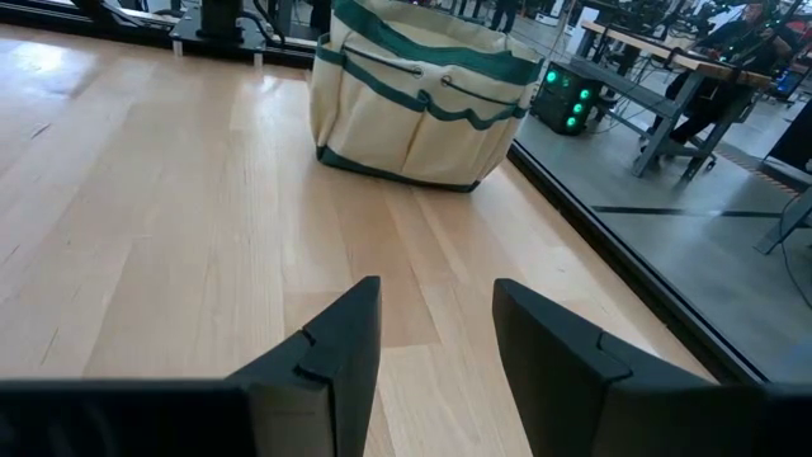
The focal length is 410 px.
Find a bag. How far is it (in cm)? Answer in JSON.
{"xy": [419, 94], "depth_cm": 33.2}
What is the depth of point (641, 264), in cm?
37.3
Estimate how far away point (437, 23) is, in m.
0.393
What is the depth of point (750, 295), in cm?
198.2
